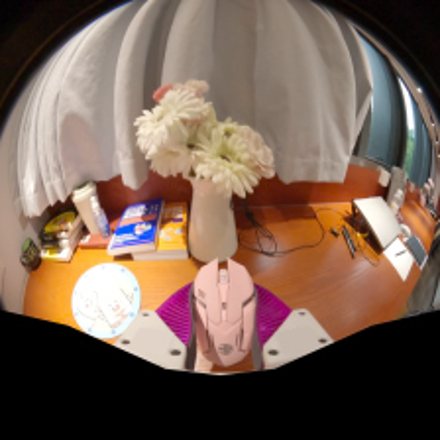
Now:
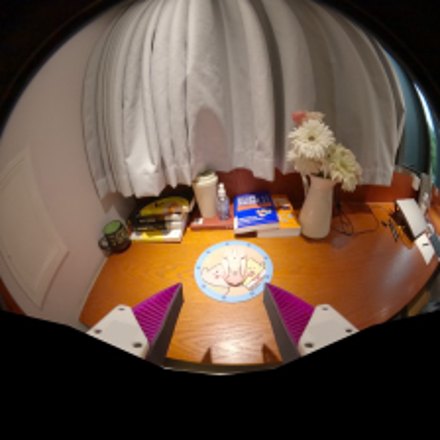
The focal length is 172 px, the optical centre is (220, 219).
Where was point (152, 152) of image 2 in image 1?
[32, 172]
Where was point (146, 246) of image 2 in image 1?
[48, 264]
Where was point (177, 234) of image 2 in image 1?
[65, 254]
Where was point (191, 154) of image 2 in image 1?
[61, 167]
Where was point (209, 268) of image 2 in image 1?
[83, 294]
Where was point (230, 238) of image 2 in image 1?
[108, 260]
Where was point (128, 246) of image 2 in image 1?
[39, 264]
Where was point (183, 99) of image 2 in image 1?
[54, 111]
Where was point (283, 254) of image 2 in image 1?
[159, 285]
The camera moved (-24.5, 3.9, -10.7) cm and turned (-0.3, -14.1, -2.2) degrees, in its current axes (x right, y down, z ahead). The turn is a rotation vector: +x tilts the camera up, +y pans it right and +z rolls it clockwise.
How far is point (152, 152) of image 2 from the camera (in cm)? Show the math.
In image 1: (32, 172)
Lens distortion: too large to triangulate
Estimated depth ≈ 42.0 cm
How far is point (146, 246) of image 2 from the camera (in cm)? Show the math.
In image 1: (48, 264)
Lens distortion: too large to triangulate
Estimated depth ≈ 58.2 cm
